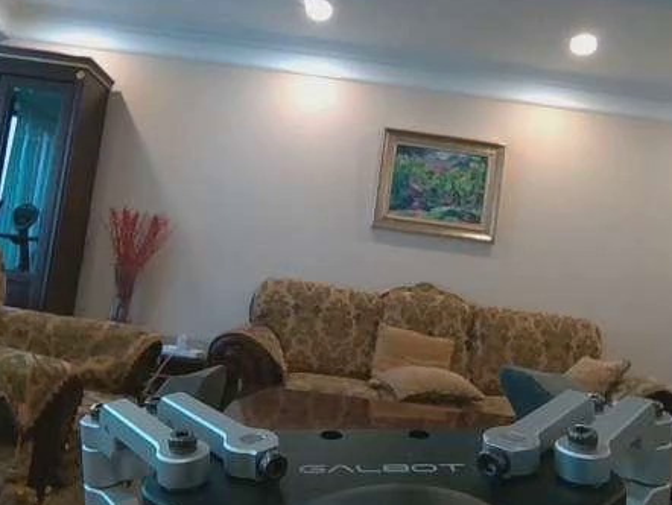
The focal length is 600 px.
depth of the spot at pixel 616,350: 150.7 inches
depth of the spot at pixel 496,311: 141.0 inches
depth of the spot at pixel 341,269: 150.7 inches
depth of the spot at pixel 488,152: 153.2 inches
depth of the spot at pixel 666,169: 155.2 inches
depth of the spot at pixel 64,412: 62.6 inches
